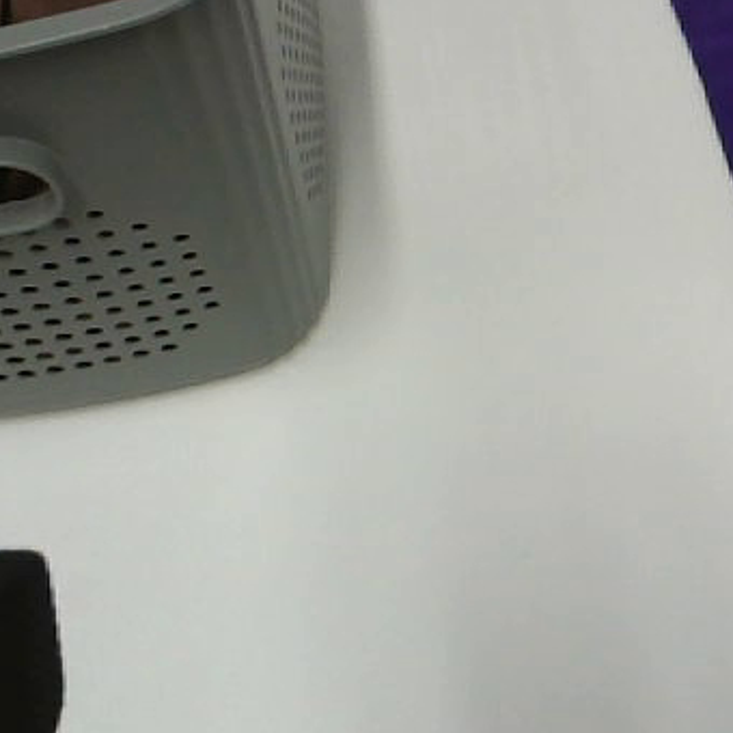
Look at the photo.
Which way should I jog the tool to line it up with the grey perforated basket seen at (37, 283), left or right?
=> left
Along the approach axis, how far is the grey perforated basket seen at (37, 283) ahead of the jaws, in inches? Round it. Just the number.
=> 9
